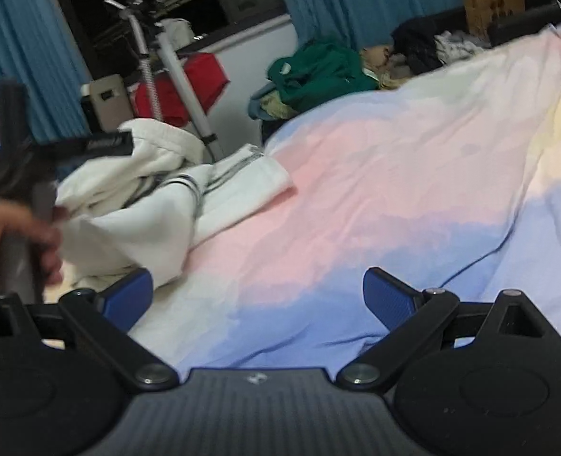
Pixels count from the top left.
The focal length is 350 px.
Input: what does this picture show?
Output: a close view past a black gripper of a pastel sheet with a crumpled white striped garment on it and more clothes piled up behind.
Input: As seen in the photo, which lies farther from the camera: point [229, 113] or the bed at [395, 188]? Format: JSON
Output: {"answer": "point [229, 113]"}
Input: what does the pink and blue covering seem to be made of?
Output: soft fabric
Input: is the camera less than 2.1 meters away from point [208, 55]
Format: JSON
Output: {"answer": true}
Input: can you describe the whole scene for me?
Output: a black gripper with blue pads is over a surface covered in a pink, blue and white sheet, with a bunched white garment with dark stripes on the left. a dark, blurry gripper-like thing and part of a hand show at the left edge. behind are piles of green, red and dark cloth, a metal pole and a blue curtain.
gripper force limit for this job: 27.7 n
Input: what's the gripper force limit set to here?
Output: 27.7 n
